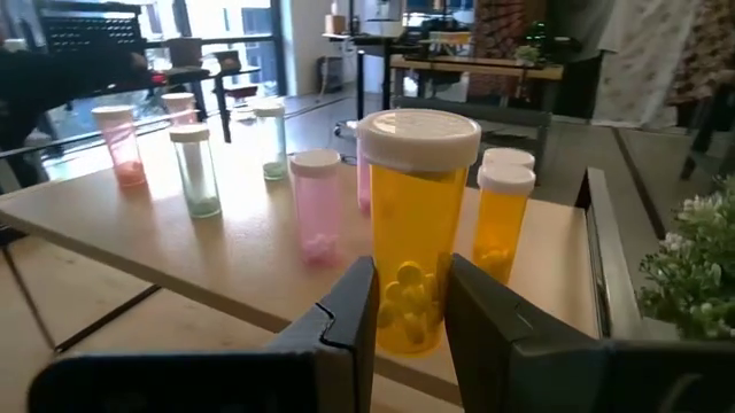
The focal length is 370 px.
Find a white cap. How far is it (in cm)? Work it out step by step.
Location: (415, 139)
Edge pixels: (361, 140), (479, 140)
Apparent size = 479 - 361 = 118 px
Physical size: about 2.5 cm
Distance from the camera = focal length * physical size / apparent size = 370 * 2.5 / 118 = 7.8 cm
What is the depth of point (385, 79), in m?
3.311
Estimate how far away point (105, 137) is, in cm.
29.2
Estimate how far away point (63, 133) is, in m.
3.030
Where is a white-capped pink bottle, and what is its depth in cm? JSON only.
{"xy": [315, 164], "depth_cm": 18.7}
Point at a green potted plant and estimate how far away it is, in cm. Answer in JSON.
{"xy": [687, 298], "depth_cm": 22.3}
